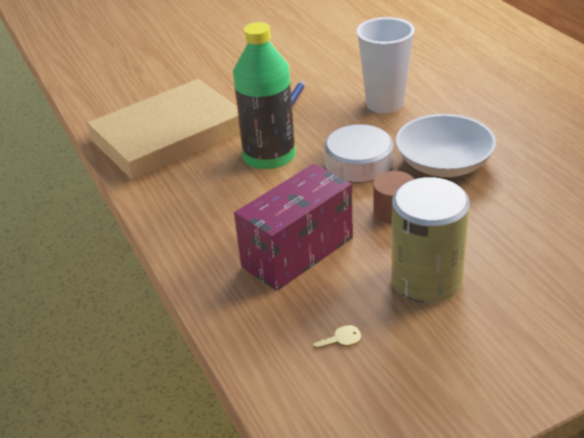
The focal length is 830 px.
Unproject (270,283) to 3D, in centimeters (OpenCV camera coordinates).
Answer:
(-2.3, 6.8, 87.3)

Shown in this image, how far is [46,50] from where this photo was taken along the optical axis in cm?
135.6

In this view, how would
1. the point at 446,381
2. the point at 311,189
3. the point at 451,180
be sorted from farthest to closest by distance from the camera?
the point at 451,180 → the point at 311,189 → the point at 446,381

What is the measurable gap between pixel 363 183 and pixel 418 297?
217 mm

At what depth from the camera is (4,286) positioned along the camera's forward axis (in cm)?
206.8

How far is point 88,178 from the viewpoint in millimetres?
2416

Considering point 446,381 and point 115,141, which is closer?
point 446,381

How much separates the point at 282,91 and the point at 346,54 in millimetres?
318

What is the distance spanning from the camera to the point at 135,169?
1.04 metres

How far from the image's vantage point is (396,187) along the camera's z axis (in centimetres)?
93.3

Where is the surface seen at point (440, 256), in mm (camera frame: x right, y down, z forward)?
(143, 37, 800)

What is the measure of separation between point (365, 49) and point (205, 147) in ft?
0.81

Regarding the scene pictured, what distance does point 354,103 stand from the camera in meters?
1.16

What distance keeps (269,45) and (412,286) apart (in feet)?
1.12

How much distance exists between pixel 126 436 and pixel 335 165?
0.93m

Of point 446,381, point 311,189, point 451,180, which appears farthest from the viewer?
point 451,180

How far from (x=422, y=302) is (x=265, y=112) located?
1.022 feet

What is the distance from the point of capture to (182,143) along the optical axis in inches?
42.06

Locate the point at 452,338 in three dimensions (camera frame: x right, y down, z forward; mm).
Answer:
(156, 116, 806)

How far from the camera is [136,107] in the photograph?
1.14m

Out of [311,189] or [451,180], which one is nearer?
[311,189]

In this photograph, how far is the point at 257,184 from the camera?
3.361ft
